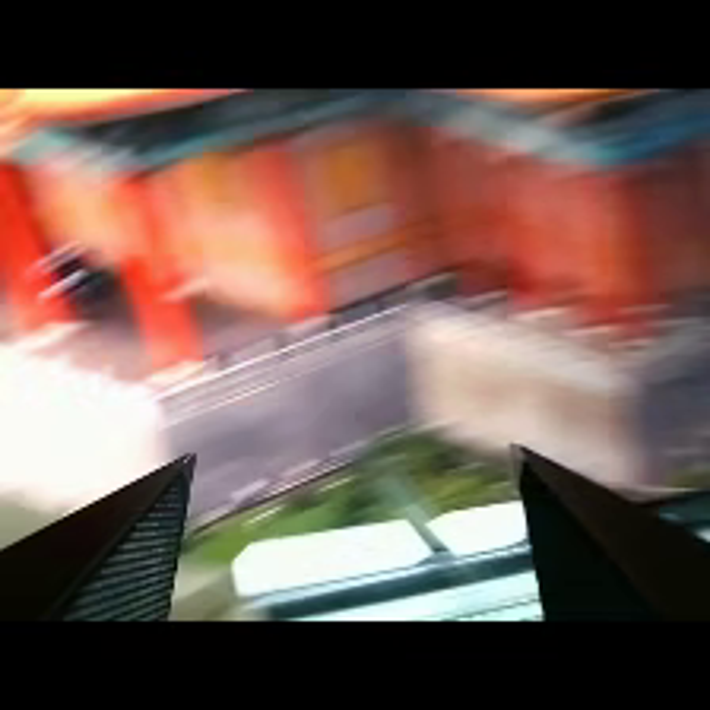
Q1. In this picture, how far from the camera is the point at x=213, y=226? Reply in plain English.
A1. Measured from the camera, the point at x=213, y=226 is 377 mm away.

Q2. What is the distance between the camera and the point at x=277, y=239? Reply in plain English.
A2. The camera depth at the point at x=277, y=239 is 387 mm.

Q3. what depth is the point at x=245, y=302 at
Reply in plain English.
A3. From where the picture was taken, the point at x=245, y=302 is about 389 mm away.

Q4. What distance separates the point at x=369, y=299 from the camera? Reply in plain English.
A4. From the lens, the point at x=369, y=299 is about 407 mm away.

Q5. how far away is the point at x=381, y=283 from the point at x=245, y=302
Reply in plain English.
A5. The direct distance between the point at x=245, y=302 and the point at x=381, y=283 works out to 74 mm.

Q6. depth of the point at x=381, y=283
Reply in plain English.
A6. The distance from the camera to the point at x=381, y=283 is 407 mm.

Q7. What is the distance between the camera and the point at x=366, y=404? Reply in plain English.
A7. In camera coordinates, the point at x=366, y=404 has a depth of 420 mm.

